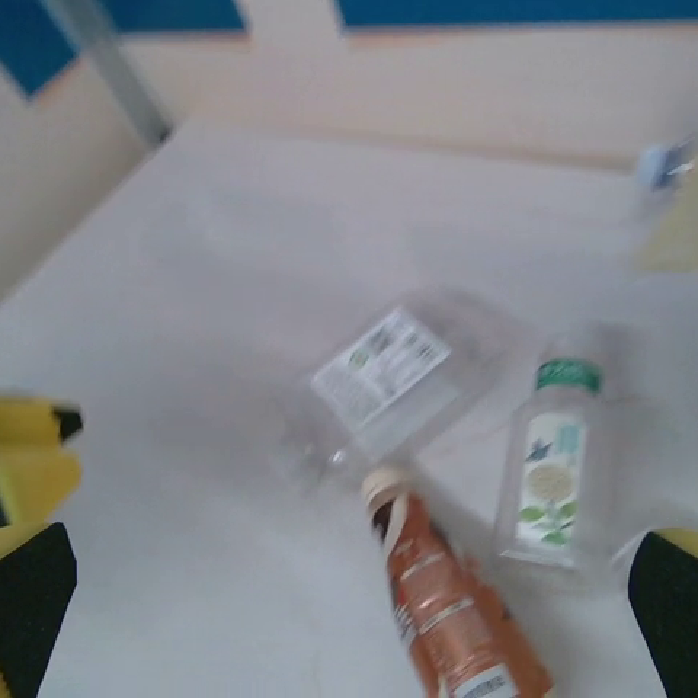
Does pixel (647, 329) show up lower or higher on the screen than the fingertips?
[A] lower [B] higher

B

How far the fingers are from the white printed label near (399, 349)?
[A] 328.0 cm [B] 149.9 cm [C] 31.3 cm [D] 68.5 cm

C

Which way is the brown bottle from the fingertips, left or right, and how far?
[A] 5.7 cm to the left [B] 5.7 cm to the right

B

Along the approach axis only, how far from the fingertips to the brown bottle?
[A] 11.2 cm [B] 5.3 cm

A

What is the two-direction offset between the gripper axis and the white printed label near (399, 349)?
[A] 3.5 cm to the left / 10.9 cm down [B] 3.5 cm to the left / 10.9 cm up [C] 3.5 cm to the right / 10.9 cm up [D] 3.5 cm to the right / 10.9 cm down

D

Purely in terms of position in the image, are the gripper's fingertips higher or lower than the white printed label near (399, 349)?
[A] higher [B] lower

B

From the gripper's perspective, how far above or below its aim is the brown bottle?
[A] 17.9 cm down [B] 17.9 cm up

A

